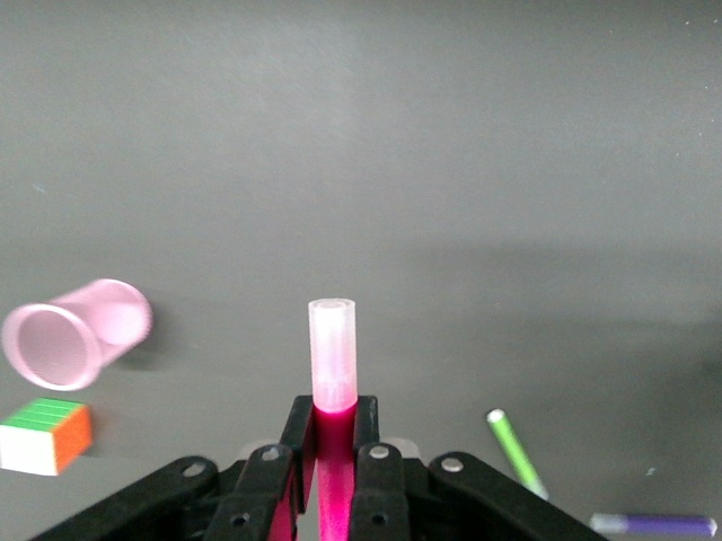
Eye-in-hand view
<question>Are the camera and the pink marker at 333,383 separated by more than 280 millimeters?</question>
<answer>no</answer>
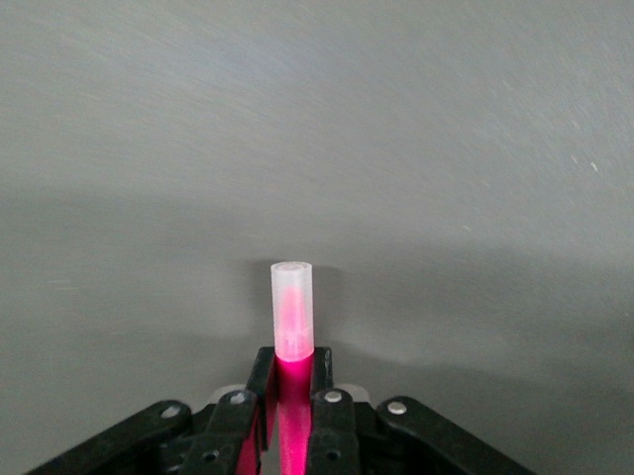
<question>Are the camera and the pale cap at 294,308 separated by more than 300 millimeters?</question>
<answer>no</answer>
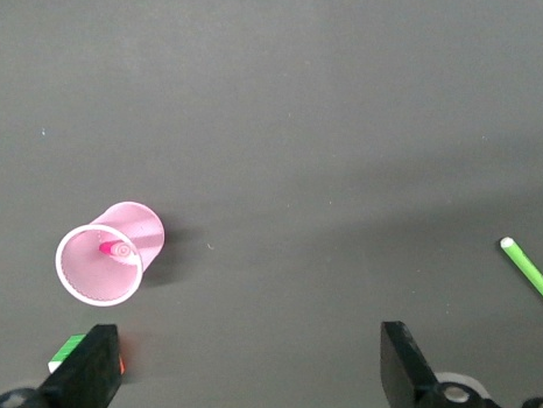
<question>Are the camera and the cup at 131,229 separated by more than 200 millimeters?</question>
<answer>yes</answer>
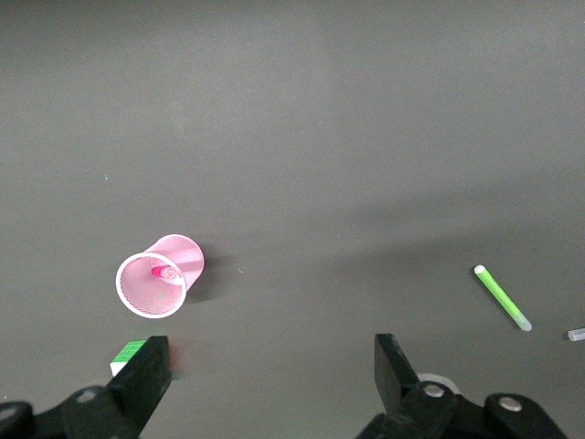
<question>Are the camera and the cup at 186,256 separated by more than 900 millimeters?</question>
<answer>no</answer>
